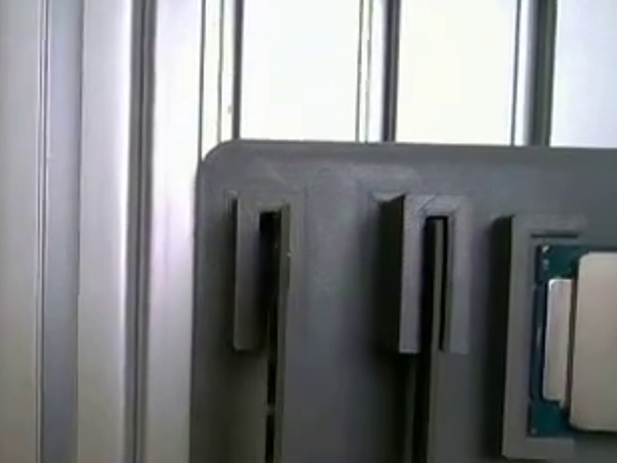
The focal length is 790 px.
Based on this photo, what's the distance between pixel column 180, row 376 and pixel column 308, row 50? (Unit: cm) 8.8 cm.
distance camera pixel column 28, row 378
(Unit: cm) 19.1 cm.
I want to know how far pixel column 298, row 124 is from pixel column 314, row 336. (Unit: cm) 5.4 cm.
